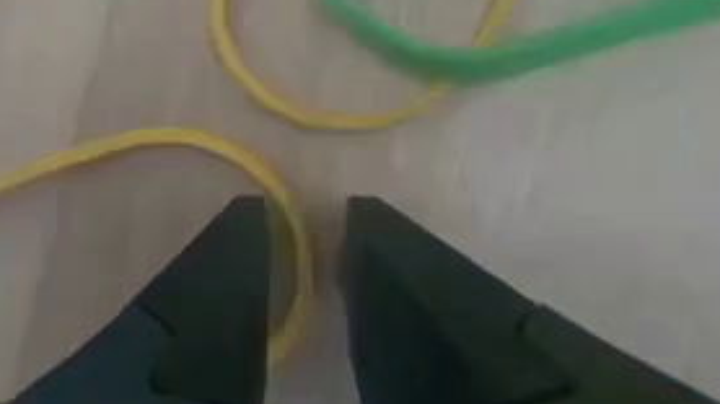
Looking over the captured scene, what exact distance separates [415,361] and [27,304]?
47mm

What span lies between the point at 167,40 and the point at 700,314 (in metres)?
0.073

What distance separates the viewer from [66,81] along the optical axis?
3.85 inches

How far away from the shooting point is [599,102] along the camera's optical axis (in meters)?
0.109

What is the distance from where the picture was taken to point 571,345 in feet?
0.243

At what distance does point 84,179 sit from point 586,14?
65 millimetres

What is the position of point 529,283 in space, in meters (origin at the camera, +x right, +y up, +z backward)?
(0.020, -0.010, -0.108)

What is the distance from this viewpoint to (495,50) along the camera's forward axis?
0.104 m

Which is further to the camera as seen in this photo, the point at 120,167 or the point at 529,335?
the point at 120,167

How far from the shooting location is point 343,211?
104 millimetres

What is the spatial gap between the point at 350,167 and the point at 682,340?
0.046m

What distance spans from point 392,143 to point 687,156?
0.120 ft

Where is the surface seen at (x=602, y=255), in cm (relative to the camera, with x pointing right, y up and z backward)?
(2.9, -0.6, -11.0)

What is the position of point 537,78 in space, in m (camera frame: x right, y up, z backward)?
(0.021, 0.015, -0.108)

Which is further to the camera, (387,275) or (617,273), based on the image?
(617,273)

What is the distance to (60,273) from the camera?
0.099 m

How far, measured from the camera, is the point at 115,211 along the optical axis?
0.100m

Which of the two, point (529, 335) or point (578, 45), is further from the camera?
point (578, 45)

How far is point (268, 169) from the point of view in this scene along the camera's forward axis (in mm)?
102

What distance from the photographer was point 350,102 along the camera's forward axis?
0.104m

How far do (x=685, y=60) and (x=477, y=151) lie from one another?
0.093 feet
